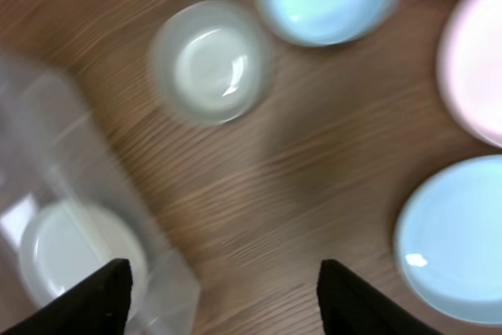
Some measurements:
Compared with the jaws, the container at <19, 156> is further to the left in the image.
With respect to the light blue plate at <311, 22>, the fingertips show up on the left side of the frame.
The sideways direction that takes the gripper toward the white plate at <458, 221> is right.
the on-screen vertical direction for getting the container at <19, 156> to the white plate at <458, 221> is down
